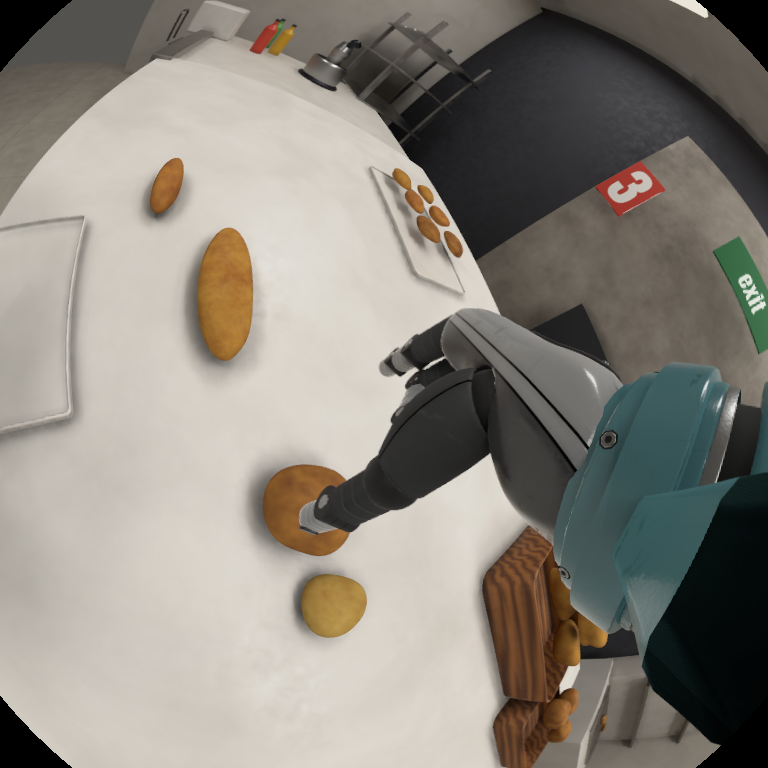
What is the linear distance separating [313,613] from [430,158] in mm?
3674

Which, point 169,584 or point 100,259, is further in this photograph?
point 100,259

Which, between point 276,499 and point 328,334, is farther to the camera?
point 328,334

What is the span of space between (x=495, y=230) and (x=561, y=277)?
86.9 cm

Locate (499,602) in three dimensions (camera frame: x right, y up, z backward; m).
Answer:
(0.270, -0.511, -0.530)

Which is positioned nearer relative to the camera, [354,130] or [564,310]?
[354,130]

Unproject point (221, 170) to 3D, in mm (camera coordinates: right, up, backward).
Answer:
(-381, 501, -499)

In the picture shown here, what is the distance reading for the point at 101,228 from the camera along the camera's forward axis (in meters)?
0.285

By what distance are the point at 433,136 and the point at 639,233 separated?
255.6 cm

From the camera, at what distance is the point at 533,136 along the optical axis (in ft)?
5.826

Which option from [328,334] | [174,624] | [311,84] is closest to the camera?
[174,624]

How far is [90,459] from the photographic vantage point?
22.1 cm

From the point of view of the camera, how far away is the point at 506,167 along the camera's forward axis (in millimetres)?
2023

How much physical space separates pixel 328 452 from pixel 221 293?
0.292 m

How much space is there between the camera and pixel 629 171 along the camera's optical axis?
3.368 ft

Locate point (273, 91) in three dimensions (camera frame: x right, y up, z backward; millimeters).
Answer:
(-505, 1338, -823)

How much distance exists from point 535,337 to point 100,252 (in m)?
0.563

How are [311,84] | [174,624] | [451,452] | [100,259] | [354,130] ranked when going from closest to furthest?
[451,452]
[174,624]
[100,259]
[354,130]
[311,84]

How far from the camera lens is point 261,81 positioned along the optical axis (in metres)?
0.860

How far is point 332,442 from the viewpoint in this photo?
0.474m

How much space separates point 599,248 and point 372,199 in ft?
4.884

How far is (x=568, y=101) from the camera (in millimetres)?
1435

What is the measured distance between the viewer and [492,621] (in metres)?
0.534
